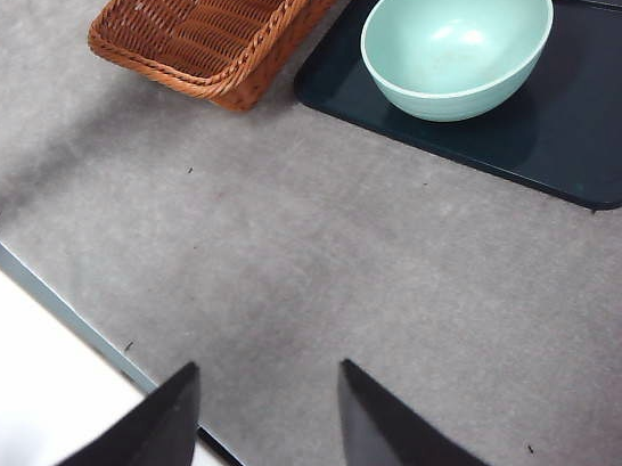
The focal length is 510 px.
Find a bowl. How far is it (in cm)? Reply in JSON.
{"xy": [457, 46], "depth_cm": 39.2}
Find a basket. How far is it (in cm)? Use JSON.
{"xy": [213, 34], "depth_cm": 50.0}
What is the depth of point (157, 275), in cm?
41.2
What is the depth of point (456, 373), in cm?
30.6
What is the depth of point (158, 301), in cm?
40.1
